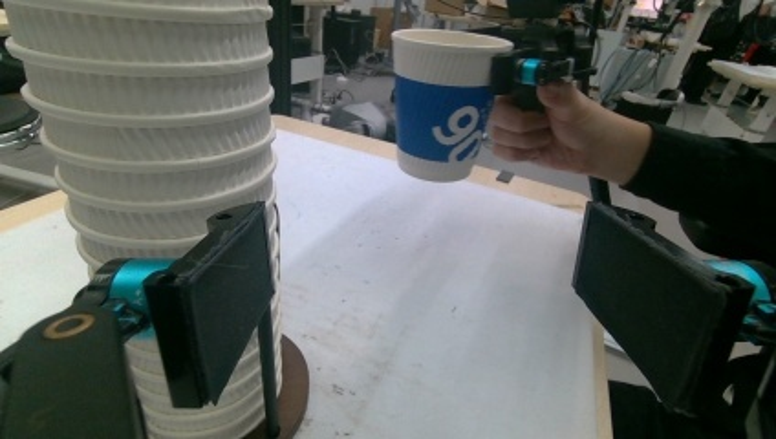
[INFO] the cup at (440, 57) tip-to-tip length: 11.3 cm
[INFO] the cup at (440, 57)_width: 6.4 cm
[INFO] distance from camera to the cup at (440, 57): 23.6 cm
